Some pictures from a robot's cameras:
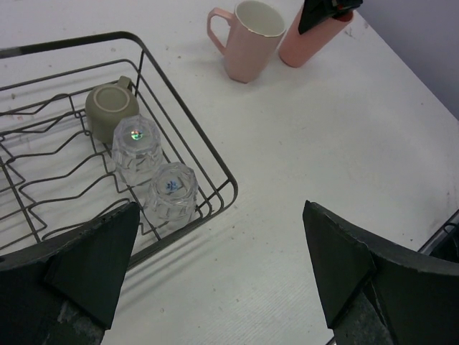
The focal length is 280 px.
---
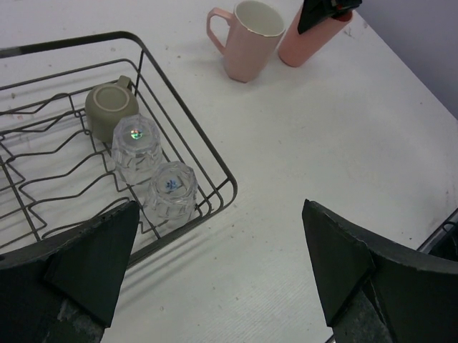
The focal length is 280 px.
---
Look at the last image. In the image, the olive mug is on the left.
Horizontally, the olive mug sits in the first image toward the left.
